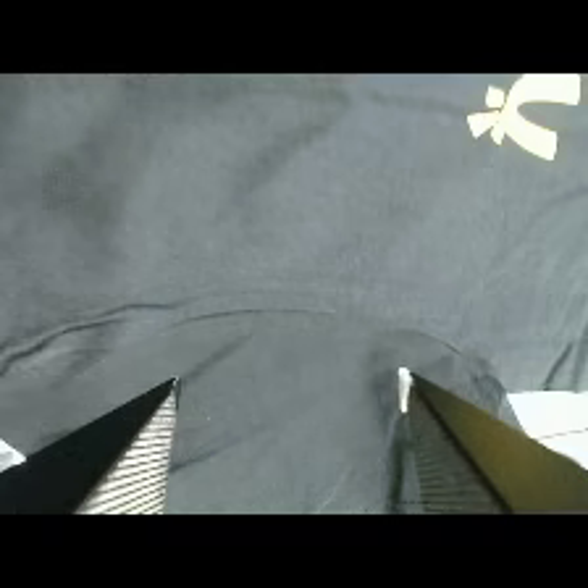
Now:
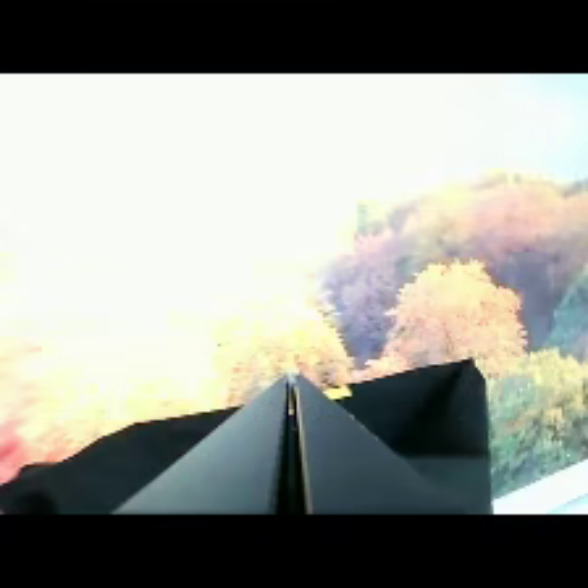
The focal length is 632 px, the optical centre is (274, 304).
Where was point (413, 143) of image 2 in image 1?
out of view
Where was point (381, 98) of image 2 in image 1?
out of view
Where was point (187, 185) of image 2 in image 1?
out of view
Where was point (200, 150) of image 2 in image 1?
out of view
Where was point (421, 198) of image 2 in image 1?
out of view
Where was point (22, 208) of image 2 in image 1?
out of view
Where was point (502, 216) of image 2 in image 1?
out of view
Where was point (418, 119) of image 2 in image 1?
out of view
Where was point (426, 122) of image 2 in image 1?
out of view
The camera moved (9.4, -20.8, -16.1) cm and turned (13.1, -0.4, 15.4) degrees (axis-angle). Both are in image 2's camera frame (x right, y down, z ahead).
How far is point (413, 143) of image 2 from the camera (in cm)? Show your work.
Match in image 1: out of view, so can't triangulate
Depth: about 47.9 cm
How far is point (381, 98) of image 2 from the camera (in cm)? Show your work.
Match in image 1: out of view, so can't triangulate
Depth: about 46.4 cm
